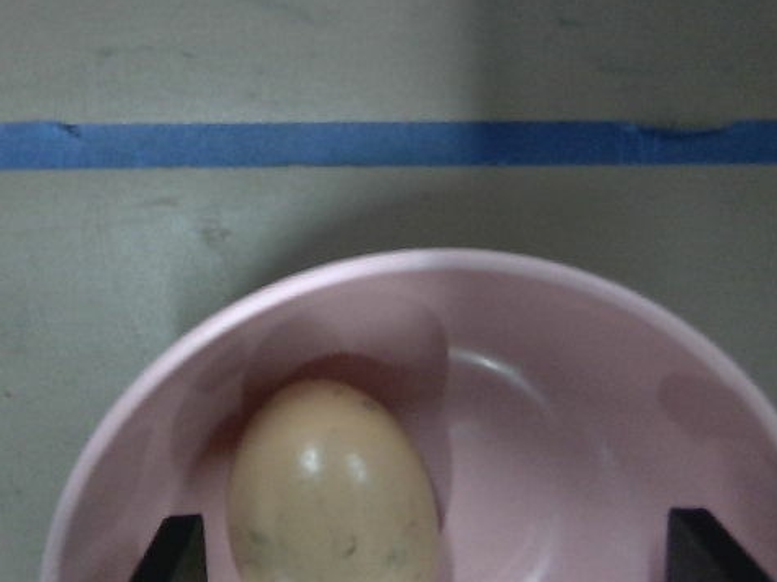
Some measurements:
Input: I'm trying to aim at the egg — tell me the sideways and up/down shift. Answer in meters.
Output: left by 0.020, up by 0.013
